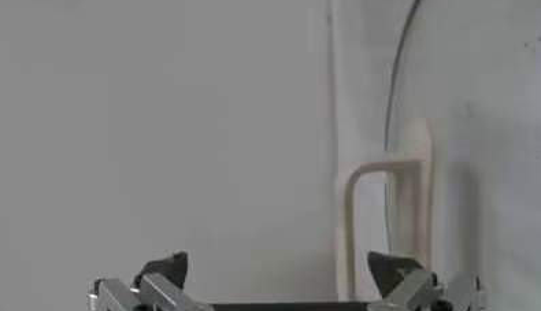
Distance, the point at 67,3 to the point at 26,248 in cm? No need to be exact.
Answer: 37 centimeters
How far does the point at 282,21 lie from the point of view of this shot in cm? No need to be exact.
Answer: 63 centimeters
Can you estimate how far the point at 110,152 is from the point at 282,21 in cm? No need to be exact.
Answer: 31 centimeters
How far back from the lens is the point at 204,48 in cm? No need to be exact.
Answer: 63 centimeters
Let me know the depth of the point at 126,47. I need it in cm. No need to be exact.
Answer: 63 centimeters
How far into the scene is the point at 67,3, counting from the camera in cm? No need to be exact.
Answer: 61 centimeters
